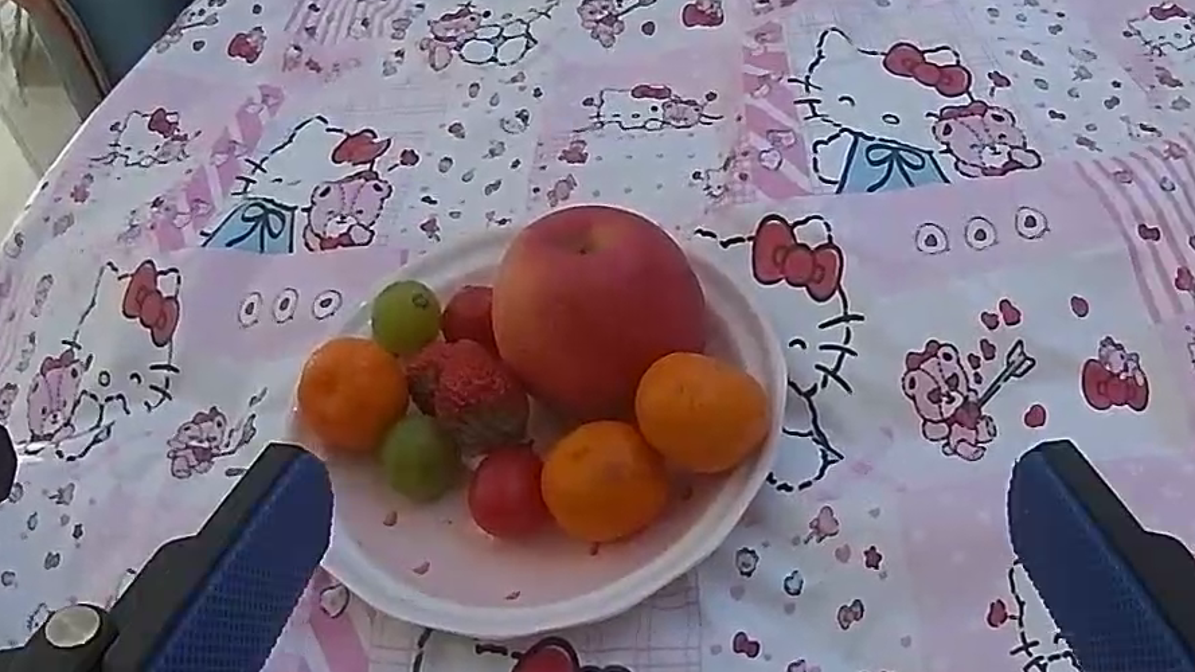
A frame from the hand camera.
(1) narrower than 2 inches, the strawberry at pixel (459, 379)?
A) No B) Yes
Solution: B)
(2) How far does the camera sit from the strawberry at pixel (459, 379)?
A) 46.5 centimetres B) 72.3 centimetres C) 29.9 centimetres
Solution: C)
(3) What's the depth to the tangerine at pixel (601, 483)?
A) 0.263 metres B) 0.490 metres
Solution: A)
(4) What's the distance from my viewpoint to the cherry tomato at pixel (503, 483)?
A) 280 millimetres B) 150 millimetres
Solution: A)
